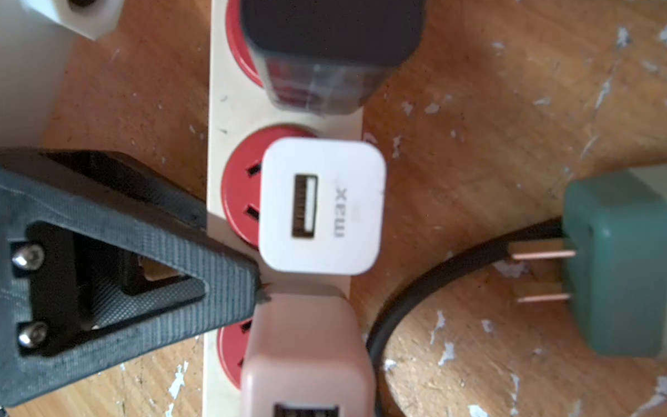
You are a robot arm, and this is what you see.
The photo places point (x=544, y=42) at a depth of 12 cm.
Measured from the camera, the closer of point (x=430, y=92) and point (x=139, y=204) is point (x=139, y=204).
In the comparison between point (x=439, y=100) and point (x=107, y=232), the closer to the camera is point (x=107, y=232).
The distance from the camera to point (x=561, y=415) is 13 cm.
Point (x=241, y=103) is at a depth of 11 cm.
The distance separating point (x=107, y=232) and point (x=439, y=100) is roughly 11 cm.
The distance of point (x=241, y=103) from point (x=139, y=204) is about 4 cm.
